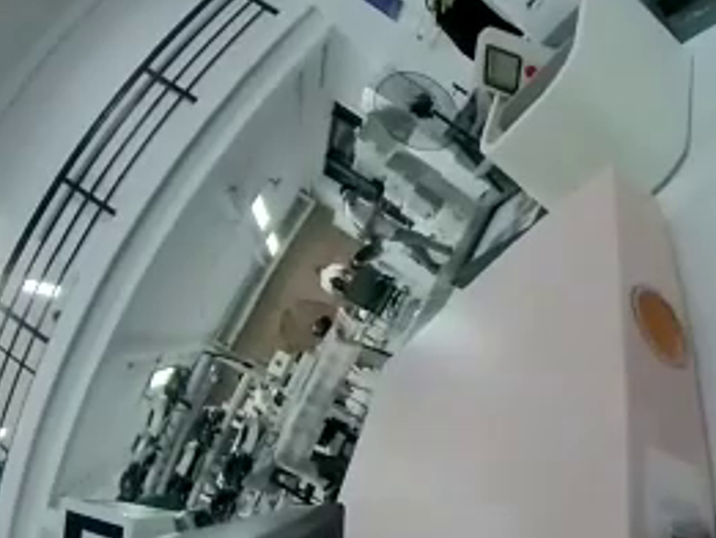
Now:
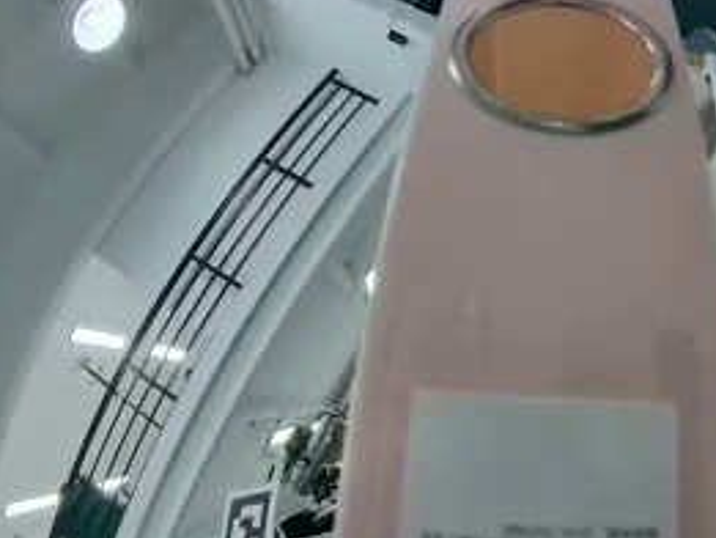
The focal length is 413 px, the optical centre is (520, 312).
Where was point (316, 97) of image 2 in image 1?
[211, 2]
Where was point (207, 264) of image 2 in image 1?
[78, 188]
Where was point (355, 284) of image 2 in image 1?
[240, 210]
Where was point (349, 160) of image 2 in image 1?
[239, 74]
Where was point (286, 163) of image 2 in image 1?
[170, 74]
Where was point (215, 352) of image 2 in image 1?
[86, 286]
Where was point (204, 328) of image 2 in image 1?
[75, 259]
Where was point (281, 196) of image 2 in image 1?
[161, 111]
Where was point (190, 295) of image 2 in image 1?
[61, 222]
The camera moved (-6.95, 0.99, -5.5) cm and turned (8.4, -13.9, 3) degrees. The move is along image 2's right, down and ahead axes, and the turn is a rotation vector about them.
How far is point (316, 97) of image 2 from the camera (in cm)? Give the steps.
Same point in image 1: (211, 2)
Lens distortion: too large to triangulate
Depth by eye ≈ 424.3 cm
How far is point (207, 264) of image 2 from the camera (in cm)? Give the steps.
Same point in image 1: (78, 188)
Lens distortion: too large to triangulate
Depth by eye ≈ 358.9 cm
